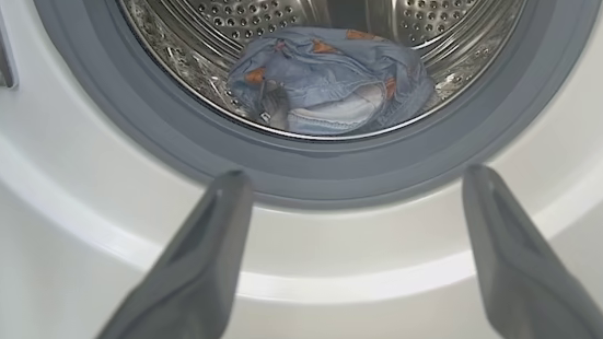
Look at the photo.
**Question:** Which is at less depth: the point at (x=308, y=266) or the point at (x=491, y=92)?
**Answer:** the point at (x=491, y=92)

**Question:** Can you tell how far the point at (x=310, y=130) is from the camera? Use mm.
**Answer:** 437mm

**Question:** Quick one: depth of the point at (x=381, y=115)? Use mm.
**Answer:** 423mm

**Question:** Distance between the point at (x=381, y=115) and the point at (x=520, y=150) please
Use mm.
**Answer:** 119mm

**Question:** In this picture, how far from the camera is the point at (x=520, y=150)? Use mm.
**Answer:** 343mm

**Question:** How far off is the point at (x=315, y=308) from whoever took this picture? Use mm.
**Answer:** 415mm

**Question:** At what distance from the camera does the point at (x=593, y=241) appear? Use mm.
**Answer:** 363mm

